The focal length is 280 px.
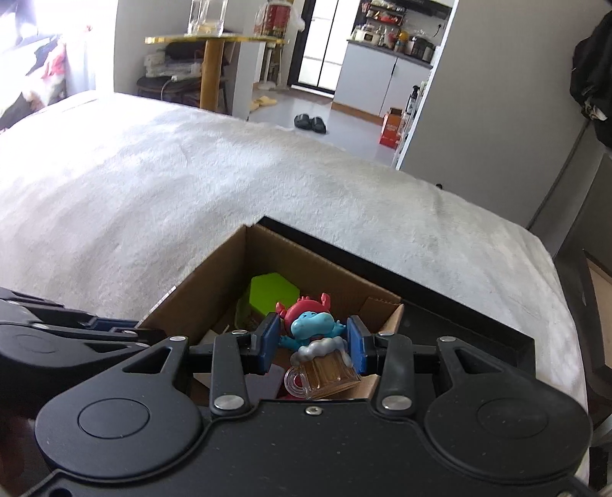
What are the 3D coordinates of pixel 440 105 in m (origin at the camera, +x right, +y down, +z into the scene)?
(0.653, -0.760, 1.232)

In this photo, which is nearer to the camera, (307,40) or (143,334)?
(143,334)

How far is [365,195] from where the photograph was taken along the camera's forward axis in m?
0.549

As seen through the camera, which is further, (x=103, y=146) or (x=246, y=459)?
(x=103, y=146)

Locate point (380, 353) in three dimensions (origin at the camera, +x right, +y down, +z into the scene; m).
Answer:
(0.023, 0.035, 0.091)

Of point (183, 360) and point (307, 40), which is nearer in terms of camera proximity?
point (183, 360)

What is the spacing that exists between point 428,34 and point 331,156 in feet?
8.449

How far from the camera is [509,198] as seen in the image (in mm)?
1362

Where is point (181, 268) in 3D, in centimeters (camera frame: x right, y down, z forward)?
(-15.9, 2.0, 31.5)

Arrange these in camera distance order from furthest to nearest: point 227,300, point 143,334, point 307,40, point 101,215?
point 307,40
point 101,215
point 227,300
point 143,334

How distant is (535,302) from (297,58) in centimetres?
324.3

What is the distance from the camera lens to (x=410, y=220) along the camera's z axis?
51.8cm

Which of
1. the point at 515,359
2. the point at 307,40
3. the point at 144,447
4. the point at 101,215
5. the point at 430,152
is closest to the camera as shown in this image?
the point at 144,447

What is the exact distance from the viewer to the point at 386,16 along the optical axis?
78.69 inches

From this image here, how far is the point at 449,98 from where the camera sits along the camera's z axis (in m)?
1.186

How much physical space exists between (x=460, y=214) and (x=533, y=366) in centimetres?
39.4

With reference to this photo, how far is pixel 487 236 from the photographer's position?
53.1 cm

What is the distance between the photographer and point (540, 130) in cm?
105.1

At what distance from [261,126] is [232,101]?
1.135 metres

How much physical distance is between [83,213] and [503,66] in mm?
1688

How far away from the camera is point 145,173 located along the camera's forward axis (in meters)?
0.452

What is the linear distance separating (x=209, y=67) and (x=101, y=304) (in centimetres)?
98.4

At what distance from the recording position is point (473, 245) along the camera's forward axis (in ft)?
1.632
